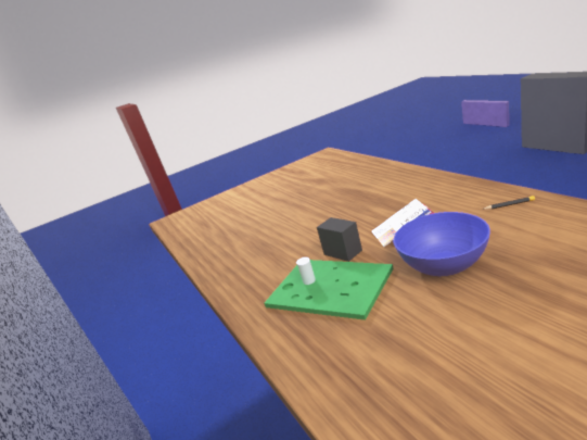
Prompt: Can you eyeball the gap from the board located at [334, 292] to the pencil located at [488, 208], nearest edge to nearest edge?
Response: 264 mm

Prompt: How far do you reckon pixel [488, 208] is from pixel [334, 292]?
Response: 399 mm

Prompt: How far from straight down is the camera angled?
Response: 67 deg

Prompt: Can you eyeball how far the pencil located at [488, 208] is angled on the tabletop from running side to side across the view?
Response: 4 deg

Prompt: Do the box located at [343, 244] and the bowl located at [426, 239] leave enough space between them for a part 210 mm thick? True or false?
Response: false

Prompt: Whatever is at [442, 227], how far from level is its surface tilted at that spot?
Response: 64 deg

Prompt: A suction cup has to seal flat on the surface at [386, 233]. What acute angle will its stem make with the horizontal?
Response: 69 deg

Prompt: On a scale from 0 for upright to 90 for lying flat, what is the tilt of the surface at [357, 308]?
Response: 89 deg

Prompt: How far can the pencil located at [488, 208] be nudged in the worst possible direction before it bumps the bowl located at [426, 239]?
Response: 140 mm

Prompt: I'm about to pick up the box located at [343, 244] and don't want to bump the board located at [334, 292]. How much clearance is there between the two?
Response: 15 mm

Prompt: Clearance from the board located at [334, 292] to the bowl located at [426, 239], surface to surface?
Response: 29 mm

